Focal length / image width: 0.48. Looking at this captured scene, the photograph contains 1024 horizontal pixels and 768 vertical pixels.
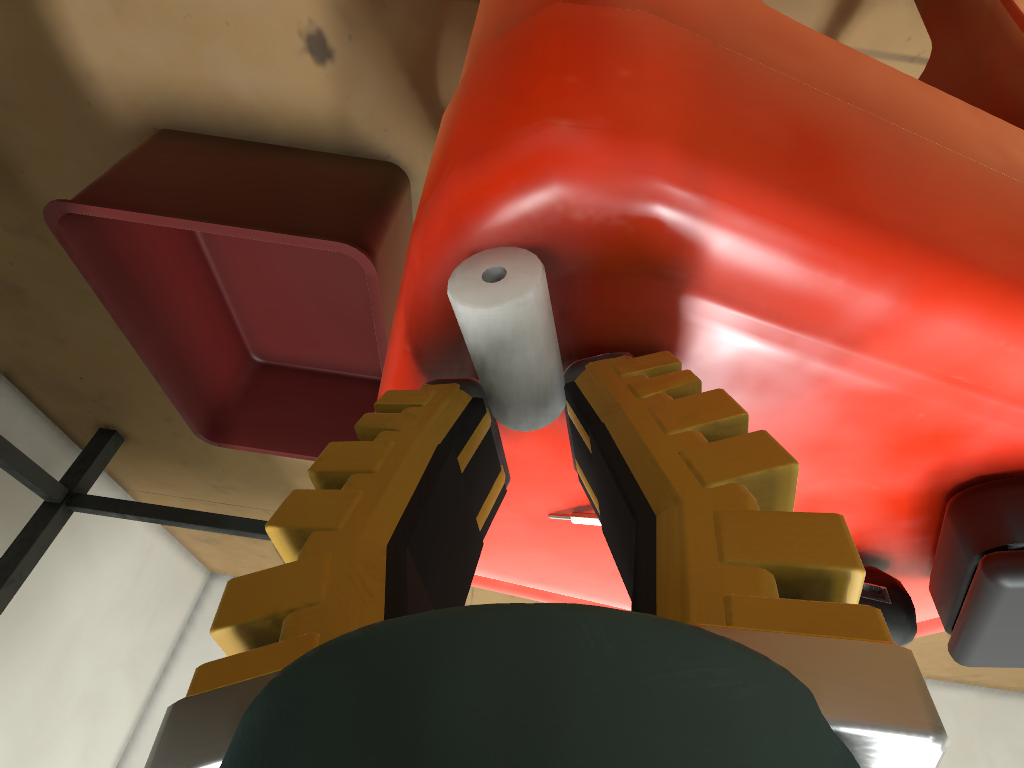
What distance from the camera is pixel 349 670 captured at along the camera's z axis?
0.043m

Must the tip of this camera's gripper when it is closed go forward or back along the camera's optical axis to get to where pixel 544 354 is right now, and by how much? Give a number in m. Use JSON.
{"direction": "back", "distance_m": 0.018}

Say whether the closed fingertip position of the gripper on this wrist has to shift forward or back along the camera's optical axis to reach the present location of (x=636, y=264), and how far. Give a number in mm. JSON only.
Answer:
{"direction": "back", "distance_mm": 19}

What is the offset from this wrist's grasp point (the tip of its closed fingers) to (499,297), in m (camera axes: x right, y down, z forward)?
(-0.007, -0.030, -0.029)

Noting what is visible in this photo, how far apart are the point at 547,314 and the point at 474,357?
0.017 m

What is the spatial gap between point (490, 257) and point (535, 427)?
0.038 meters

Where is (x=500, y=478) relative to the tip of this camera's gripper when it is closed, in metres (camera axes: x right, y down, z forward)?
(-0.008, 0.008, 0.005)

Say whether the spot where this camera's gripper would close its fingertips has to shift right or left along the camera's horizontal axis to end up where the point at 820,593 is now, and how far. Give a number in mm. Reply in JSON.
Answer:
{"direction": "right", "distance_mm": 33}

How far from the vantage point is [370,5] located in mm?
465

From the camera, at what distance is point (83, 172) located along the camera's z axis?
635 mm

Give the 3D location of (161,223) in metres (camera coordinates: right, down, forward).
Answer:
(-0.320, -0.146, 0.468)

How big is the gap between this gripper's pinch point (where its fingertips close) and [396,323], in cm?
4.6

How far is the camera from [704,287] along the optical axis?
10.1cm

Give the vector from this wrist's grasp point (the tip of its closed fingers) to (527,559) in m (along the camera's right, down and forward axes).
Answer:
(0.002, 0.060, 0.102)

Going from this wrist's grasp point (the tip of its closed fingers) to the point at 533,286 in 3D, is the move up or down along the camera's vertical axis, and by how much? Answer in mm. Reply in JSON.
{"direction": "up", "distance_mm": 32}

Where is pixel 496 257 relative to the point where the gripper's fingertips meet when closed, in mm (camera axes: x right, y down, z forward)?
(-8, -39, -21)

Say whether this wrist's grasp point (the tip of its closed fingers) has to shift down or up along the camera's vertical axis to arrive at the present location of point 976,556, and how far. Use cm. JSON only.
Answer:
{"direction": "down", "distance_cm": 2.9}

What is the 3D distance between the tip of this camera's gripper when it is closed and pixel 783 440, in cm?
6.9

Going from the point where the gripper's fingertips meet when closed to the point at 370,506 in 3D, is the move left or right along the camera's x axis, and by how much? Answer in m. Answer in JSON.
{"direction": "left", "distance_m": 0.028}

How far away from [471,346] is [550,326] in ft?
0.051
